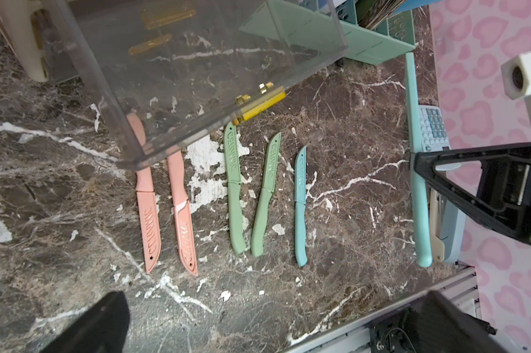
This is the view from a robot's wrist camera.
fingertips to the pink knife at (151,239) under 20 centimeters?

No.

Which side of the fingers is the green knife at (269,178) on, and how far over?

0.5 centimeters left.

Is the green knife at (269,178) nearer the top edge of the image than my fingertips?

Yes.

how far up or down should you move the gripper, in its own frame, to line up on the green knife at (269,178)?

15.9 centimeters down.

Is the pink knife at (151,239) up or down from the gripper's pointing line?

Down.

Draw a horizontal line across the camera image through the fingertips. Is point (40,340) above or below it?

Below.

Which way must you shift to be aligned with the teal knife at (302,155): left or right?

Right.

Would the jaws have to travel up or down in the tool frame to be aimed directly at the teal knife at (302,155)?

Down.

